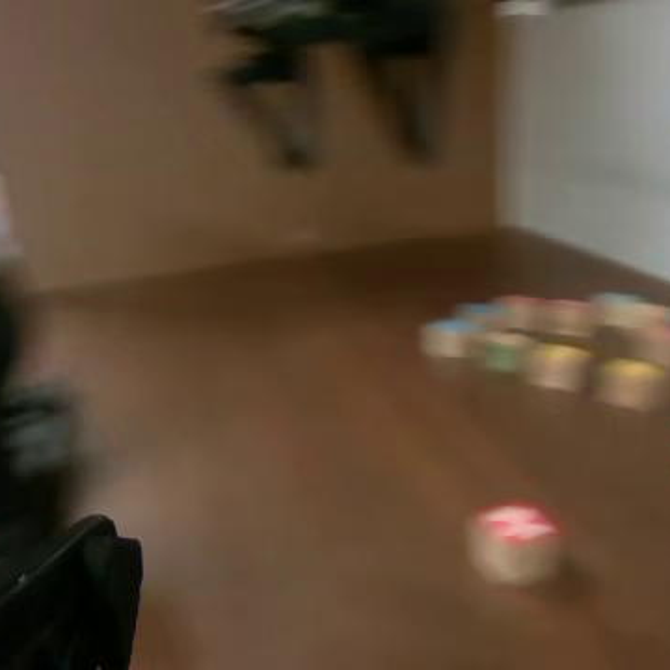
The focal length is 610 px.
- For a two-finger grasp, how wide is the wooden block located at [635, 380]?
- Approx. 41 mm
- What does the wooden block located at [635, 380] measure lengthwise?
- Approx. 61 mm
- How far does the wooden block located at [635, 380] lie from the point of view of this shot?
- Approx. 521 mm
